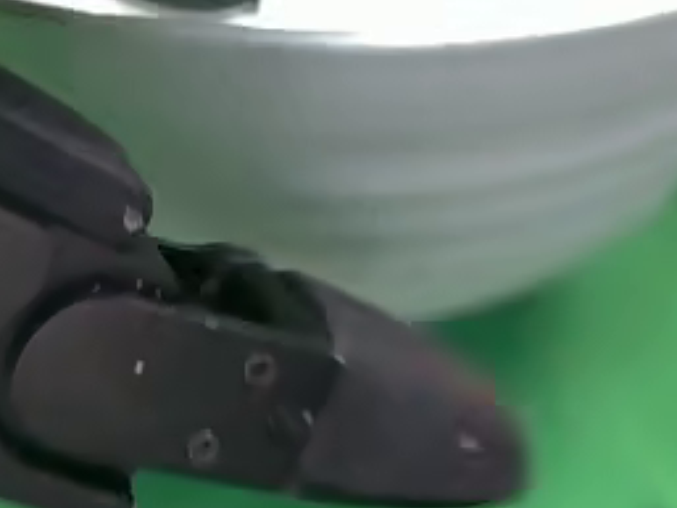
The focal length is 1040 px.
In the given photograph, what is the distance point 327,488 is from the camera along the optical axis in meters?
0.121

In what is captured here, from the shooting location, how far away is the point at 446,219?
169 millimetres

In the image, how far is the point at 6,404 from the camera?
102 millimetres

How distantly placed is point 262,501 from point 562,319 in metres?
0.072

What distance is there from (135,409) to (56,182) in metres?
0.024

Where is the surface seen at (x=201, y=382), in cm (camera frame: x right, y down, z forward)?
(-1.4, 1.3, 11.0)

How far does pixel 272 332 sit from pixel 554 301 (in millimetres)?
113

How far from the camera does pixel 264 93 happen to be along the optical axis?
14.2 centimetres

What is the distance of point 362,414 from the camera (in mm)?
120

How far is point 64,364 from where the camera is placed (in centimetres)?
10.3

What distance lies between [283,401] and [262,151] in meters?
0.047

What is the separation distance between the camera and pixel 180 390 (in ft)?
0.358

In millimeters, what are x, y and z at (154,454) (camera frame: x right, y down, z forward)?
(-19, 20, 109)

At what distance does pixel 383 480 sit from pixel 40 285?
0.154 ft

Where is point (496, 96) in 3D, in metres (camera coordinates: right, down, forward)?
(0.022, -0.022, 0.145)

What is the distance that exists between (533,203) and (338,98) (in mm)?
46

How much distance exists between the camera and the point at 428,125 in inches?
5.81

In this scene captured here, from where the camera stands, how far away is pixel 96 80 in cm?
14.4
